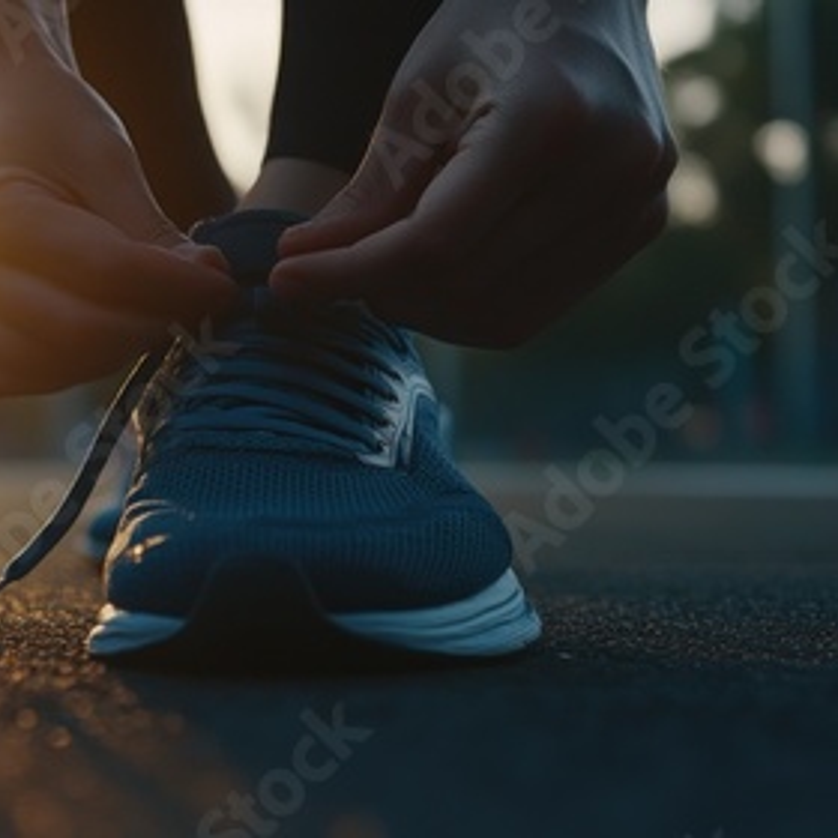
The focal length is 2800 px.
How far does the white midsole at <387, 629> sit from the shoe sole at <315, 632>?
Answer:
Approx. 0.024 metres
Quick check: width of the blue running shoe at <291, 492>?
Answer:
Approx. 0.094 metres
